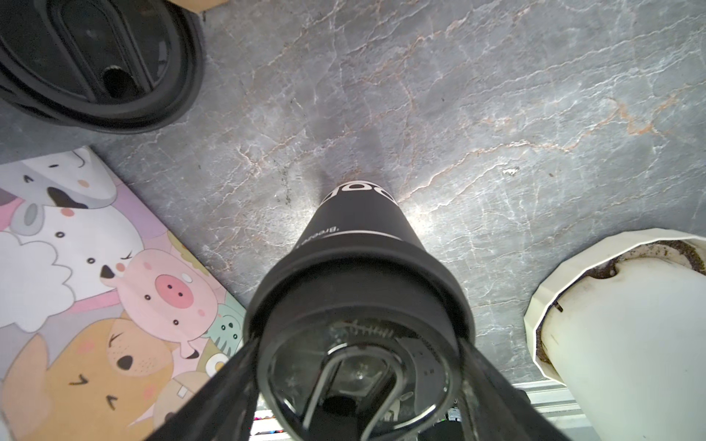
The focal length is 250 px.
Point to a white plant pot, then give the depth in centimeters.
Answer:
(619, 325), 17.9 centimeters

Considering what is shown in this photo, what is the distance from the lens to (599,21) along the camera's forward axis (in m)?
0.15

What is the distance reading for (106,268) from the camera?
14.8 cm

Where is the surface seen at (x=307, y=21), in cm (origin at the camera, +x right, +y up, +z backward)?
(-2.8, 10.7, -14.6)

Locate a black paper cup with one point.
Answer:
(358,229)

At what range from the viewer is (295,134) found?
17.2 cm

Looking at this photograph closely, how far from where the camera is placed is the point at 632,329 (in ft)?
0.56

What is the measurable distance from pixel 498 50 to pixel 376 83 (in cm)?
7.6

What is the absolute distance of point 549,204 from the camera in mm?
192

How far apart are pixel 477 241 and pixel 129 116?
0.24 m

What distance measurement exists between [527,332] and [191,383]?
0.28 m

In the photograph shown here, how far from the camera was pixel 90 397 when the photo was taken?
121 mm

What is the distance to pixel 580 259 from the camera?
0.20m

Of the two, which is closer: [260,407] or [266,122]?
[266,122]

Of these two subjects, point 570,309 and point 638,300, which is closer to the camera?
point 638,300

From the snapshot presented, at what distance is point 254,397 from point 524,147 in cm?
20.7

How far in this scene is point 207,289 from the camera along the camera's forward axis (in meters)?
0.20

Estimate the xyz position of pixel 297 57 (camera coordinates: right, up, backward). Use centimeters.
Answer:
(-3.6, 9.1, -15.3)
